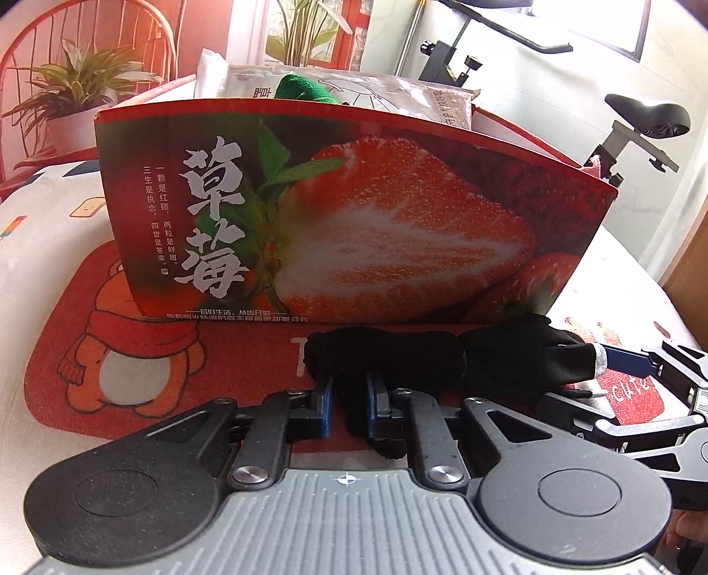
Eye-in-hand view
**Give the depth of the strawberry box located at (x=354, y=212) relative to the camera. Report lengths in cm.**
approx. 15.4 cm

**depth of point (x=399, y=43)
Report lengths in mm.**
approx. 1093 mm

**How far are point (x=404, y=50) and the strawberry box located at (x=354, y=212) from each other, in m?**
approx. 1.414 m

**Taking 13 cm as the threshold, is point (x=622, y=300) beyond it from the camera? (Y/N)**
Y

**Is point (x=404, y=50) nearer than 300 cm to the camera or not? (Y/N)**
Y

